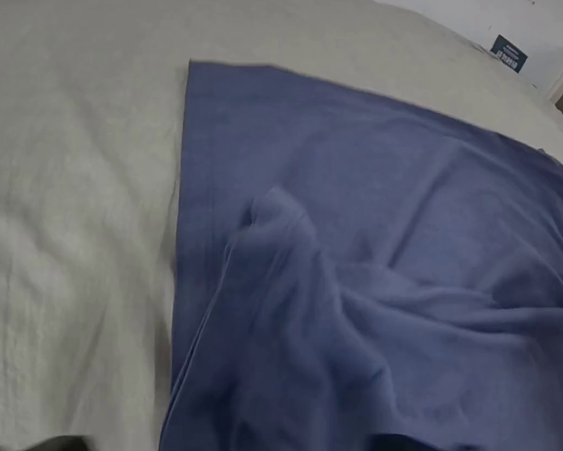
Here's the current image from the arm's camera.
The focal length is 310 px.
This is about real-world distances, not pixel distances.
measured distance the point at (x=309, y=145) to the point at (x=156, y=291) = 15 cm
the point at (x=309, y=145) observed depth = 23 cm
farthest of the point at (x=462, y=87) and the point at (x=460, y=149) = The point at (x=462, y=87)
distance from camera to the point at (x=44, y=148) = 17 cm
